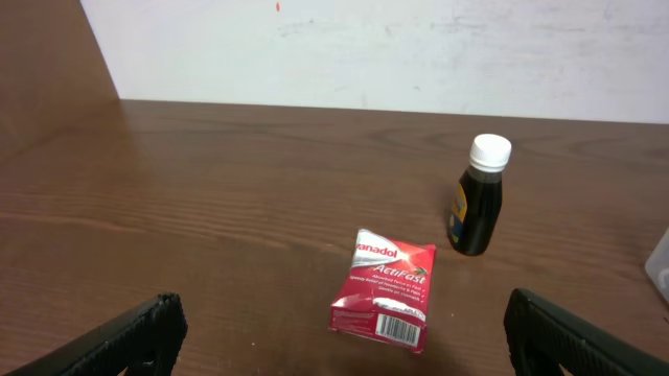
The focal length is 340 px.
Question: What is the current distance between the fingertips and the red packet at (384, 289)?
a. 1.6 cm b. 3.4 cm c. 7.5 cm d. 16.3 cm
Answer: d.

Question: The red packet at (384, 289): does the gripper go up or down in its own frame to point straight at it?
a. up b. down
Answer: b.

